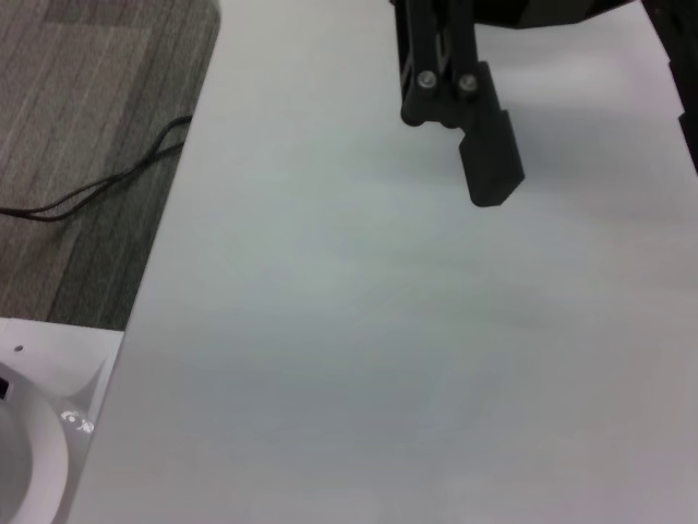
the surface at (242, 226) distance from lens (cm): 26.3
the surface at (492, 194) camera distance (cm): 16.8
the surface at (470, 431) z distance from camera (cm): 22.2
sensor-to-surface at (193, 280) distance (cm): 25.2
depth of the surface at (106, 282) (cm): 108.9
estimated depth of the surface at (579, 227) (cm): 25.6
